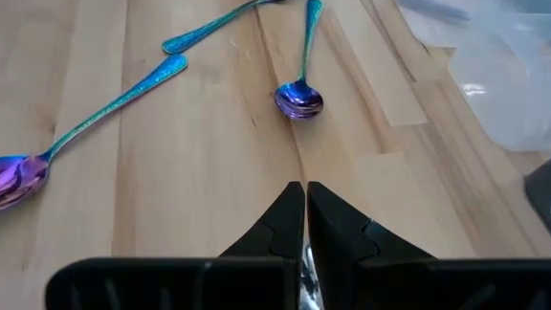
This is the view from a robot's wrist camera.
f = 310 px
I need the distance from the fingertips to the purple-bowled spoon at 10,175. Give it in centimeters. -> roughly 20.0 centimeters
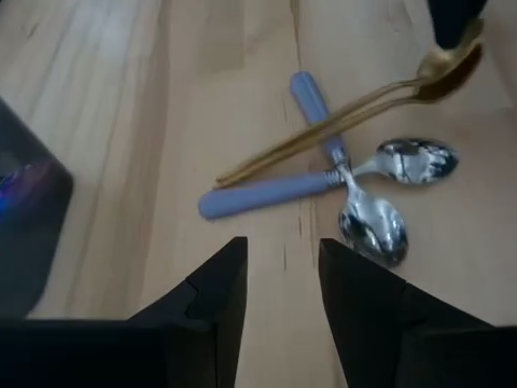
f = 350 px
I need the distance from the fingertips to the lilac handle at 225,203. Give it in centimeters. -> roughly 12.2 centimeters
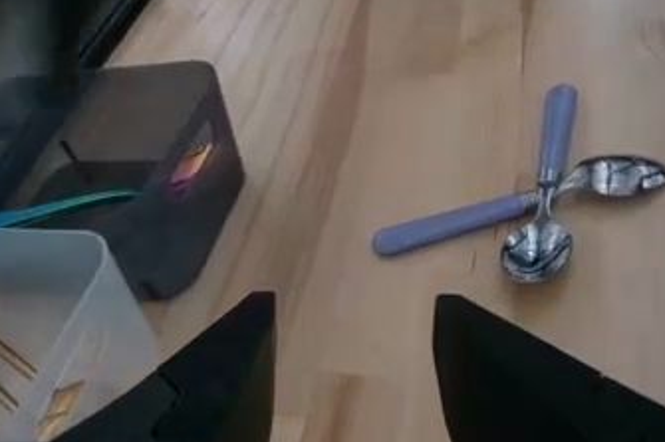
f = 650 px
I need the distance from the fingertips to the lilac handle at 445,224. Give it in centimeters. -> roughly 26.4 centimeters
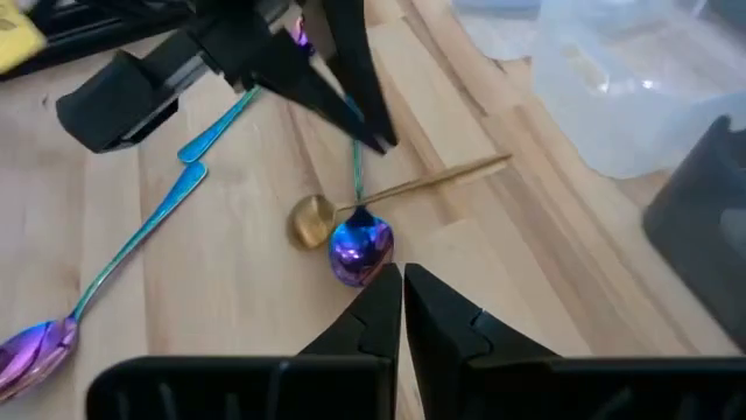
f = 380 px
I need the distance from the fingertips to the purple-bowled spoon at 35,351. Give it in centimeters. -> roughly 25.1 centimeters
